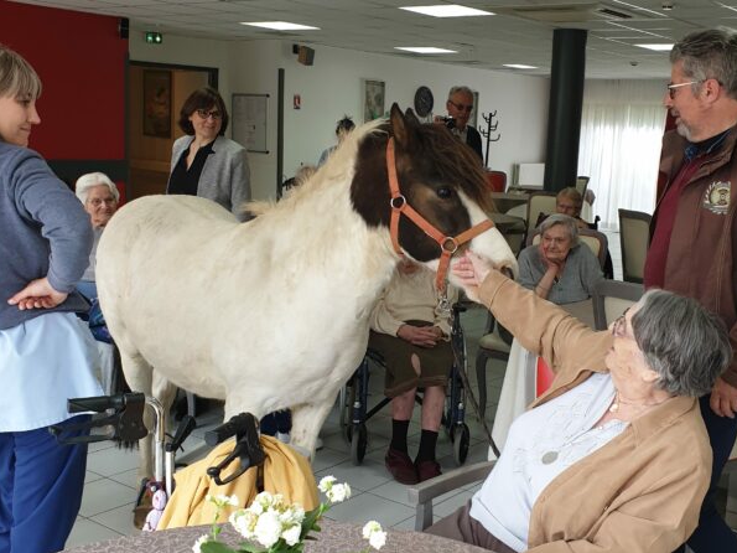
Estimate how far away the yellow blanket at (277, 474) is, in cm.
172.3
